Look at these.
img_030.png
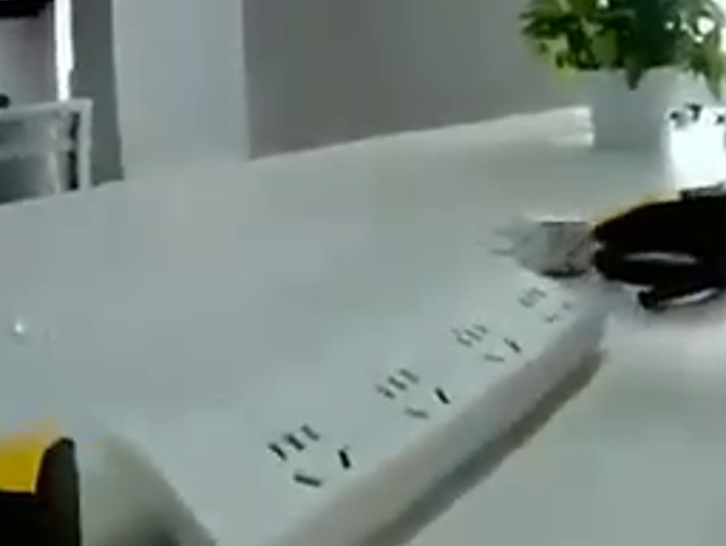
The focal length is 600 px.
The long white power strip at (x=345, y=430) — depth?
17.9cm
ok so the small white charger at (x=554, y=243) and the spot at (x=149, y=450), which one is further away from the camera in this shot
The small white charger at (x=554, y=243)
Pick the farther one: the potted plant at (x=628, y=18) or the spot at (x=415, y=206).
The potted plant at (x=628, y=18)
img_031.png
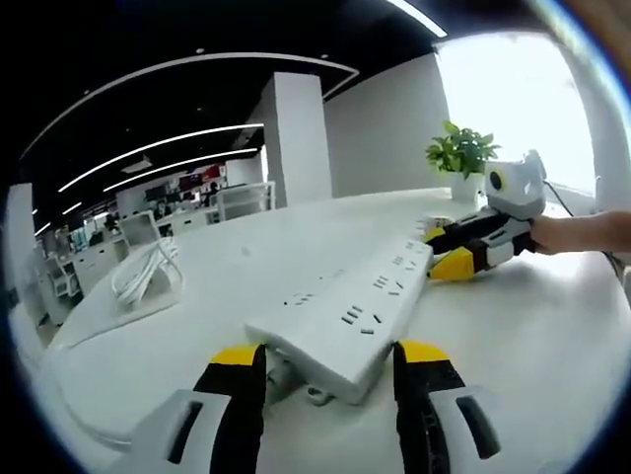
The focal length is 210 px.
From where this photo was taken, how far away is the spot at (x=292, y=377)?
10.1cm
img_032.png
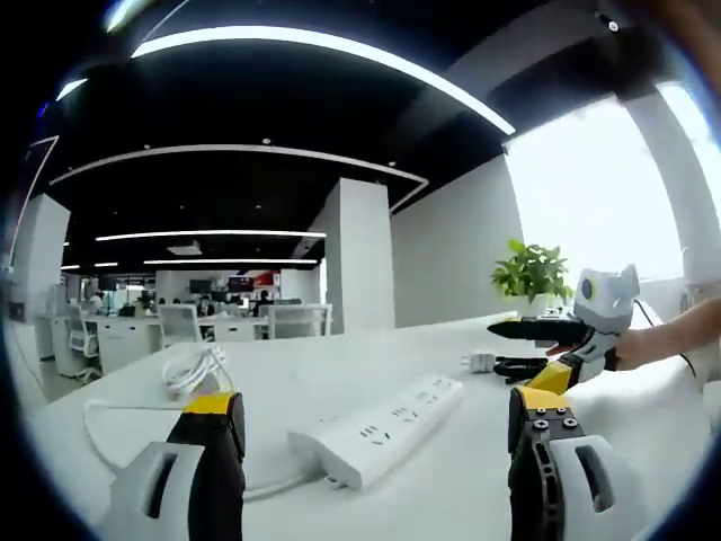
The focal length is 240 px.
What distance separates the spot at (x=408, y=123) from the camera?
210.8cm
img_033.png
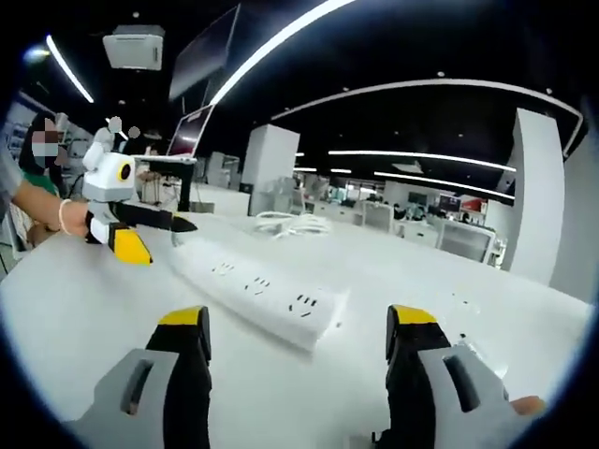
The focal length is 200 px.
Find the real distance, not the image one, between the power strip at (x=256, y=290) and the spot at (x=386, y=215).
220.3cm
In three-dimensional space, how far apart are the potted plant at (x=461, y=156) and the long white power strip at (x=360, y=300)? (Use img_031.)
86.5cm
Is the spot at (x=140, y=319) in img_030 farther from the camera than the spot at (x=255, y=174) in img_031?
No
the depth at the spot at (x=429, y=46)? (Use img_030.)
261.3cm
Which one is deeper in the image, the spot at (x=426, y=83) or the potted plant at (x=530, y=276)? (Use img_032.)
The spot at (x=426, y=83)
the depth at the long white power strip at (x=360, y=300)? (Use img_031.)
12.9cm
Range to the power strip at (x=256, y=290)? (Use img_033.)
17.3cm
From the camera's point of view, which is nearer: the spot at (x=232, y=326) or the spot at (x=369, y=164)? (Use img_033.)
The spot at (x=232, y=326)
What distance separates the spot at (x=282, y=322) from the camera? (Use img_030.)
33.4cm
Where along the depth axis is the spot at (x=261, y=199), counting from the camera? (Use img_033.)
433.7cm
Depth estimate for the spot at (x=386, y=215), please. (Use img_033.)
210.9cm
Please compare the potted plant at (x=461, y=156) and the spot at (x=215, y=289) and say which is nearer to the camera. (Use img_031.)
The spot at (x=215, y=289)
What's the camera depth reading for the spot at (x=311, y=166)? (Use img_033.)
518.8cm
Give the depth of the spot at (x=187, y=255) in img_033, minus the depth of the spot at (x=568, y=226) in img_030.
-14.4cm
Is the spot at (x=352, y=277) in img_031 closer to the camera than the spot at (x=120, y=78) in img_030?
Yes
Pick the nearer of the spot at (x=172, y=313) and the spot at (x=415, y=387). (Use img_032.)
The spot at (x=415, y=387)
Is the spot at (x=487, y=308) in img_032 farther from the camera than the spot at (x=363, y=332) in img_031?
Yes
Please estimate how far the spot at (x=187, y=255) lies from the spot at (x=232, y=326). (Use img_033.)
11.5cm
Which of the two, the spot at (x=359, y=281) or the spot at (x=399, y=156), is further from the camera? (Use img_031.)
The spot at (x=399, y=156)
